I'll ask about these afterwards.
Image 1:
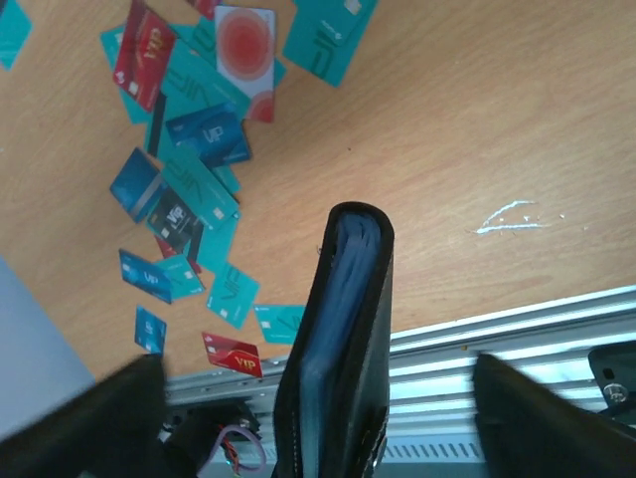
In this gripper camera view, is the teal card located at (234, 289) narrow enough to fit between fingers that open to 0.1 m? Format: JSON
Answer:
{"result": true}
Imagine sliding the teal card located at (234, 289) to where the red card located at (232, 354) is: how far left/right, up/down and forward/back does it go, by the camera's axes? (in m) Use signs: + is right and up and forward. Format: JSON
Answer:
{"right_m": -0.014, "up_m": -0.090, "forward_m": 0.055}
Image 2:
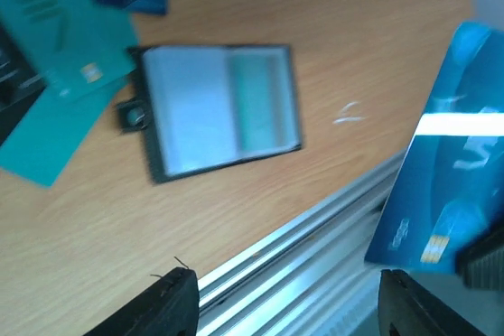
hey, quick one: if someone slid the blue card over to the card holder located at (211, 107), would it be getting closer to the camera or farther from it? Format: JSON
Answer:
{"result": "farther"}
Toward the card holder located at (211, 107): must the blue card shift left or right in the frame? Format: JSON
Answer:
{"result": "left"}
